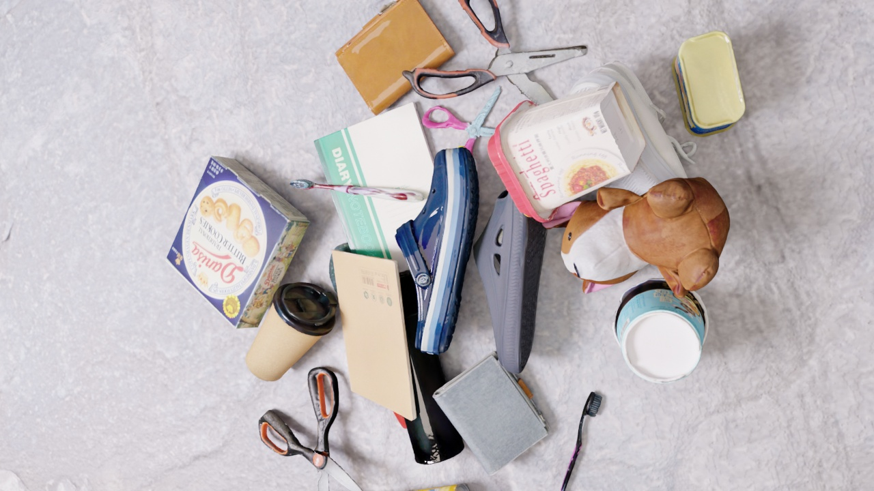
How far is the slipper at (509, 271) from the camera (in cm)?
75.7
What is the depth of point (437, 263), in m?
0.719
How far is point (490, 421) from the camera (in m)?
0.785
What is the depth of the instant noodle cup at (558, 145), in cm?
64.7
